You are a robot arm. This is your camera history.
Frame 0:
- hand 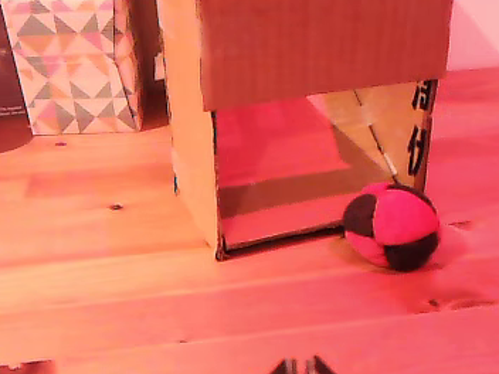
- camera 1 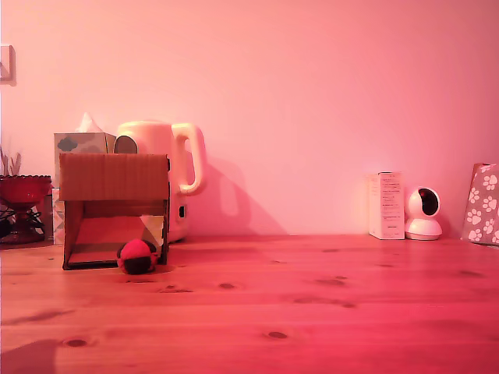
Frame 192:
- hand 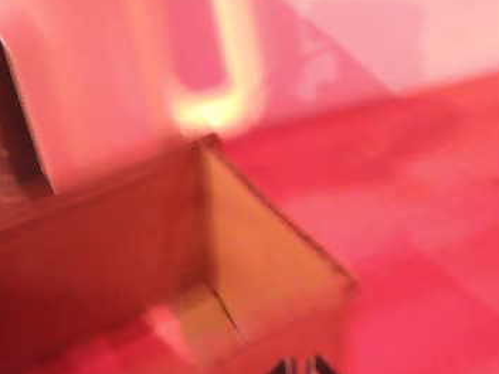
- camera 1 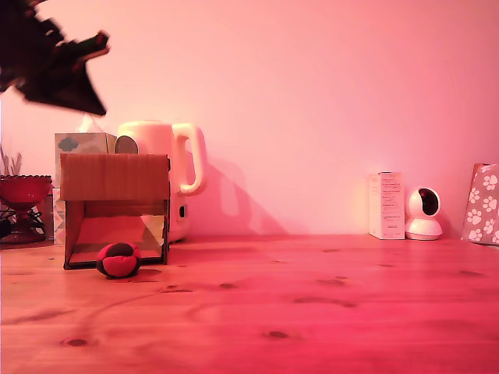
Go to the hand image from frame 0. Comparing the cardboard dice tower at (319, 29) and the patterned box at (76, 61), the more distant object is the patterned box.
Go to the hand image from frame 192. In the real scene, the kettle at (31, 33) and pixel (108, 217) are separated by 104 millimeters, point to point.
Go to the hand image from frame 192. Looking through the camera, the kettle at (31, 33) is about 349 millimeters away.
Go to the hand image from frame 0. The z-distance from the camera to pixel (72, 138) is 595 millimeters.
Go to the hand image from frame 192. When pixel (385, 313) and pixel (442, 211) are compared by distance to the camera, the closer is pixel (385, 313).
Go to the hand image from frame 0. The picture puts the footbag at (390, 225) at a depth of 379 millimeters.
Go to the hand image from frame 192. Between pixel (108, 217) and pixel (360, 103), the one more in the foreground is pixel (108, 217).
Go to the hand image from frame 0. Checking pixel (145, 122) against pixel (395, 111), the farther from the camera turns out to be pixel (145, 122).
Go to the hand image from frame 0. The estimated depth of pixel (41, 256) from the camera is 425 millimeters.
